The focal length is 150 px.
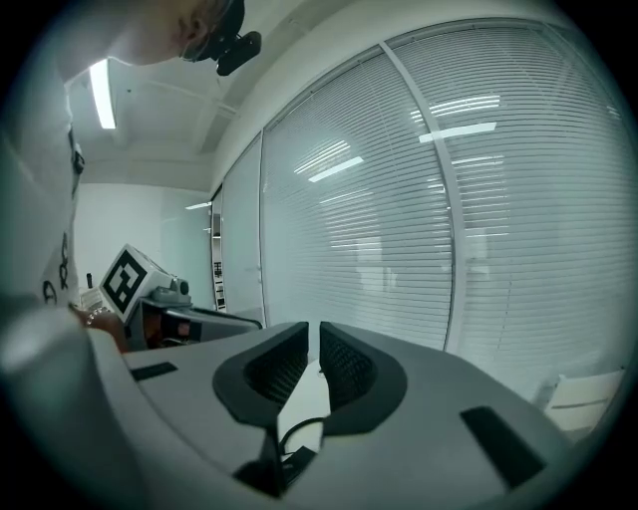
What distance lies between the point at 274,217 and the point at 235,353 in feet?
3.145

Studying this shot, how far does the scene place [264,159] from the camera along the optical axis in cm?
105.0

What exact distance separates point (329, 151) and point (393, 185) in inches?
14.63

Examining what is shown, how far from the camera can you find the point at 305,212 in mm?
762

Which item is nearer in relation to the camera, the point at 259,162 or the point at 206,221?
the point at 259,162

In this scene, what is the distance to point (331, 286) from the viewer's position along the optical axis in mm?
670

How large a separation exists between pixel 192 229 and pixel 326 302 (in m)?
2.842

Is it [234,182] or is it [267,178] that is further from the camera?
[234,182]

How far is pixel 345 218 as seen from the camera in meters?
0.616

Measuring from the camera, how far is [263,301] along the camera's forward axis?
3.447 ft

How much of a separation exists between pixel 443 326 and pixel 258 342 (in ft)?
1.872

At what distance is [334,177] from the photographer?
2.102 ft

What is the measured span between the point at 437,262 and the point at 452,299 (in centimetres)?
12.9

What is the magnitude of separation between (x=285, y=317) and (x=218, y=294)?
7.976 feet

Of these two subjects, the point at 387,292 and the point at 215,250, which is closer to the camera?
the point at 387,292

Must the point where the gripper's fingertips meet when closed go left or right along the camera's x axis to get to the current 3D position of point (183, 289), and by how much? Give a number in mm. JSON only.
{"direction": "left", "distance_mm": 176}

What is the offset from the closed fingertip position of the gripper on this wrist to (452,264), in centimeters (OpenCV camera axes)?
(41.2, -1.6, 26.7)

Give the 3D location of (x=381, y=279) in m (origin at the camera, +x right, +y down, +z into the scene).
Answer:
(0.226, 0.100, 0.526)

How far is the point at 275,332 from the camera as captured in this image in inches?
3.46

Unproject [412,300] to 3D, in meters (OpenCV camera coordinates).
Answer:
(0.316, 0.165, 0.455)

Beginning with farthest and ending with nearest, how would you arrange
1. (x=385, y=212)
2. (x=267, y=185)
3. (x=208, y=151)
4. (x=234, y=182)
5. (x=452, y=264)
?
(x=208, y=151), (x=234, y=182), (x=267, y=185), (x=385, y=212), (x=452, y=264)

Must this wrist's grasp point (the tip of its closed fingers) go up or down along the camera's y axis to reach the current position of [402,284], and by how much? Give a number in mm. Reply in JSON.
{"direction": "down", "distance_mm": 59}

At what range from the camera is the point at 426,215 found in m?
0.419

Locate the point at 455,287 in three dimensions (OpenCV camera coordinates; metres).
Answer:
(0.396, 0.103, 0.347)

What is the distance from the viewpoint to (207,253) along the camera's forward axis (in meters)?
2.429

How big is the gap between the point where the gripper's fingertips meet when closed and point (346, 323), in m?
0.590

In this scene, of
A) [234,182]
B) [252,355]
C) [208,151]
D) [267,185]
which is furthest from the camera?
[208,151]
